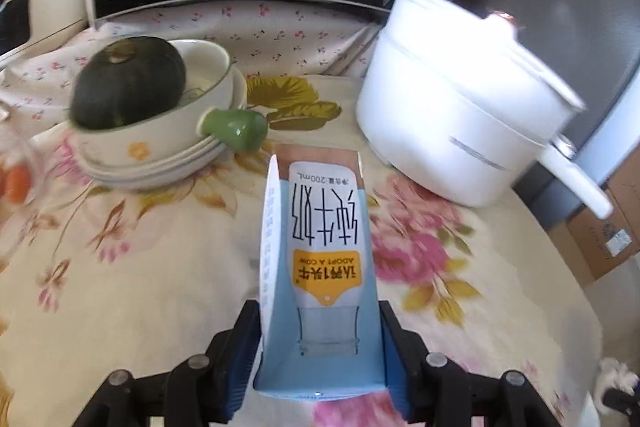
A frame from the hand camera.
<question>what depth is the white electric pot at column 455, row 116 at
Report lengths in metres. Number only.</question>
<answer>0.188</answer>
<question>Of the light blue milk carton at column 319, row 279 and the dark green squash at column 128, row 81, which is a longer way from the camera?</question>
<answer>dark green squash</answer>
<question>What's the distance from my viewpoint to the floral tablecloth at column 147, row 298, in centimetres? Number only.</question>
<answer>15.5</answer>
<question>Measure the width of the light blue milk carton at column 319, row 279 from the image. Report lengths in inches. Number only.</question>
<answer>1.7</answer>
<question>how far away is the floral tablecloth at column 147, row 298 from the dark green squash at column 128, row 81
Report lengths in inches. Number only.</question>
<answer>5.8</answer>
